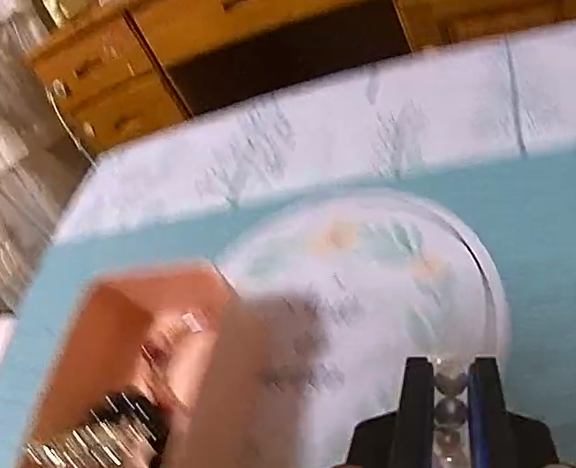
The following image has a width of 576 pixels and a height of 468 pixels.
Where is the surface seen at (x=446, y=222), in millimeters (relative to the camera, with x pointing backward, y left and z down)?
(-286, -86, -6)

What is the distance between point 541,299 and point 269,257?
17.1 centimetres

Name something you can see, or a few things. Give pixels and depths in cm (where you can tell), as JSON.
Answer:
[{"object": "pearl necklace", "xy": [450, 414]}, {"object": "pink tray", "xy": [142, 320], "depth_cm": 35.3}, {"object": "gold chain", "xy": [92, 440]}]

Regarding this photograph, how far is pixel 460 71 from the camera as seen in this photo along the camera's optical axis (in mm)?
376

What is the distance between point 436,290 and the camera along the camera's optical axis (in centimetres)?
26.1

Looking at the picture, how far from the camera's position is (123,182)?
1.713ft

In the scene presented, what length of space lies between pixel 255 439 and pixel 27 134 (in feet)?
4.057

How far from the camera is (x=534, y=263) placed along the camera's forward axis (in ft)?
0.791

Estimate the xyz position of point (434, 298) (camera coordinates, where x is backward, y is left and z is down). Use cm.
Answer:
(-25.9, -7.2, 3.2)

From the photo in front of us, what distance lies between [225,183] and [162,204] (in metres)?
0.066

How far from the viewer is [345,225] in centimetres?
32.4

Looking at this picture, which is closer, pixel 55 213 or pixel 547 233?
pixel 547 233

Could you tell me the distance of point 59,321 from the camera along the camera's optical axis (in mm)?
423

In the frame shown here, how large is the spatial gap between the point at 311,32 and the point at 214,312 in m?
0.715

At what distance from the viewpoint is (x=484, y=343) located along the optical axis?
228mm

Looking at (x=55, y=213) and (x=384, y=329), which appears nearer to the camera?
(x=384, y=329)

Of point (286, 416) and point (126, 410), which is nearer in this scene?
point (286, 416)

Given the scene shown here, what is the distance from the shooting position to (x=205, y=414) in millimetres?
238
